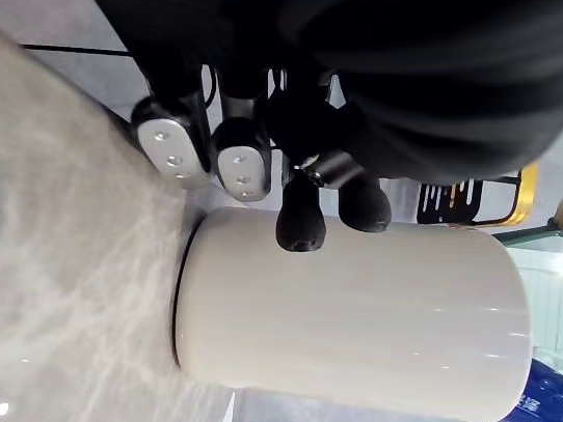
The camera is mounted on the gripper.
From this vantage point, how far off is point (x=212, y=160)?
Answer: Approximately 10 centimetres
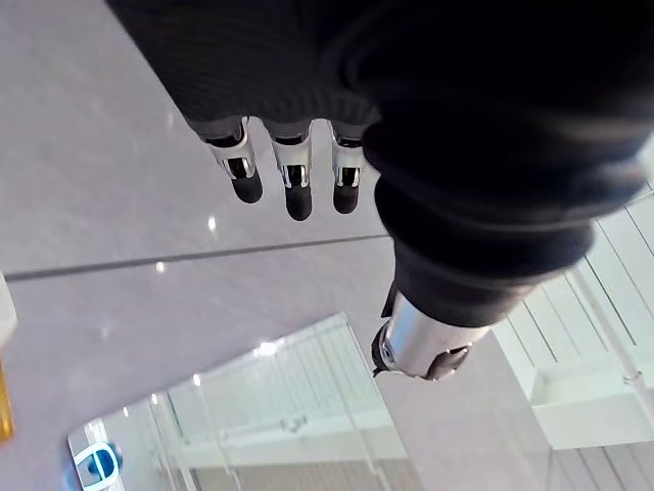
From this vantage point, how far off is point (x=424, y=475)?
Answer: Approximately 75 centimetres
